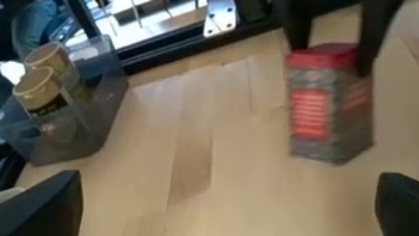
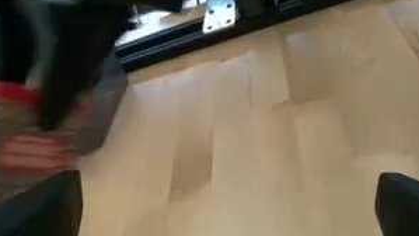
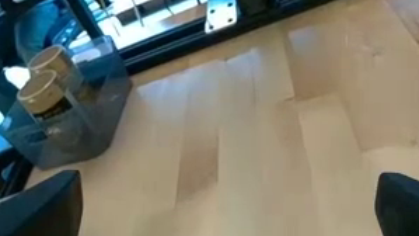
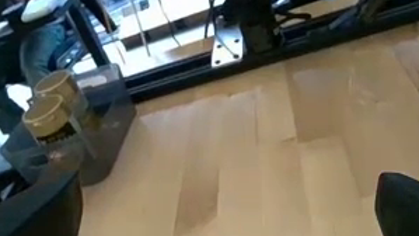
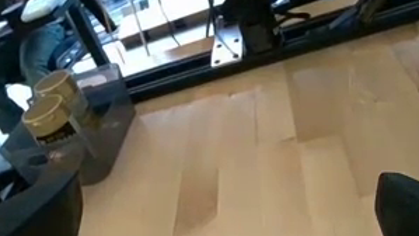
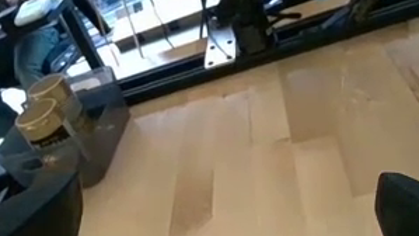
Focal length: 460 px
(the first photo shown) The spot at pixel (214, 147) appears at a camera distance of 51.9 centimeters.
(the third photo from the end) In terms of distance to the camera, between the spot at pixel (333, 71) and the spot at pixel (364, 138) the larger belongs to the spot at pixel (333, 71).
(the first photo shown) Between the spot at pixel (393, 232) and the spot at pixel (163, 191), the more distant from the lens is the spot at pixel (163, 191).
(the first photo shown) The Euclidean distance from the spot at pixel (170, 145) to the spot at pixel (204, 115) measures 5.9 centimeters.
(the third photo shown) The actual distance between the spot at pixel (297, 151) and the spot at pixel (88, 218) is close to 24.4 centimeters.
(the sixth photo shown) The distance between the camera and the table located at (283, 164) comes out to 50.2 centimeters.
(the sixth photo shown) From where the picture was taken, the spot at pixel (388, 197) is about 10.3 centimeters away.
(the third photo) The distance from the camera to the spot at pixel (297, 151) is 46.0 centimeters.
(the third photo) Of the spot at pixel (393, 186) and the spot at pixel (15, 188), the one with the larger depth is the spot at pixel (15, 188).
